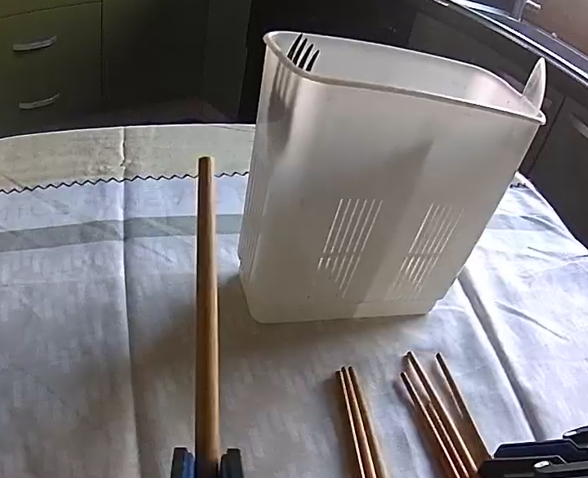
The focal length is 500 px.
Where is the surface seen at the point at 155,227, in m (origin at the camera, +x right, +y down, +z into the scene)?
(-0.095, -0.009, 0.341)

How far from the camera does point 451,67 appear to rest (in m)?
0.273

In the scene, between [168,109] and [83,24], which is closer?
[83,24]

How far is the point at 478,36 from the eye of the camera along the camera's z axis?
0.960 m

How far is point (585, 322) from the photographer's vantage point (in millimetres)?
382

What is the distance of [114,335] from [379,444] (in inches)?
6.23

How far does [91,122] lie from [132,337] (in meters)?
1.657

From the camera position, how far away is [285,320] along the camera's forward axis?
0.976 feet

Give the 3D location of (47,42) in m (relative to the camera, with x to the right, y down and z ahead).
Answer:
(-0.753, -0.676, 1.413)

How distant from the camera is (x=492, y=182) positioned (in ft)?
0.845

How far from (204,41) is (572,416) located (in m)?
1.802

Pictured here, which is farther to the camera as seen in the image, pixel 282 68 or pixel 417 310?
pixel 417 310

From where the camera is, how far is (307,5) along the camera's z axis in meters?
1.323

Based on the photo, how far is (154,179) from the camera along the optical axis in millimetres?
385

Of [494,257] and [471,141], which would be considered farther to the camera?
[494,257]

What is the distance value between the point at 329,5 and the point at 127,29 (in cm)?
72.8

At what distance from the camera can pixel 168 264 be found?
0.316 meters

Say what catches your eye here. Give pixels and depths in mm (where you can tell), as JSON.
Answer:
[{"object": "long bamboo chopstick", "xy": [206, 298]}, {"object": "pale patterned cloth", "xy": [45, 339], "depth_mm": 251}, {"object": "white slotted utensil holder", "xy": [372, 200], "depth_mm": 246}, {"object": "black fork", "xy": [300, 50], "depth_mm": 242}]
